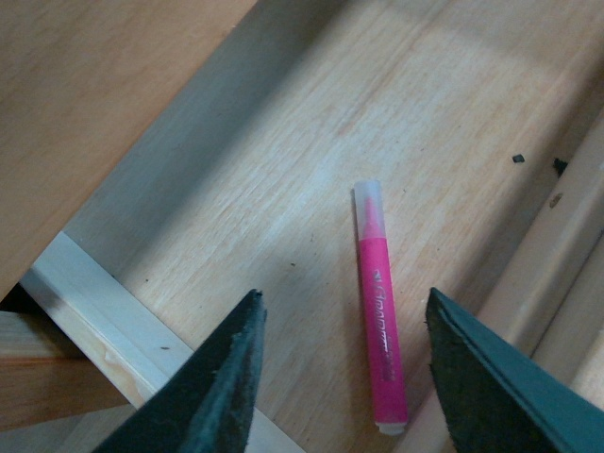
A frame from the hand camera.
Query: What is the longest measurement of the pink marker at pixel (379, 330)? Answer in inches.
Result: around 5.5in
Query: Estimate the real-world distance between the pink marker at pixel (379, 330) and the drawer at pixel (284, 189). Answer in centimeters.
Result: around 10.7cm
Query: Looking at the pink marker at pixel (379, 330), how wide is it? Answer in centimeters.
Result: around 1.6cm
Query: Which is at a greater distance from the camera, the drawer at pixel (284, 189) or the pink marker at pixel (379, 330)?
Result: the drawer
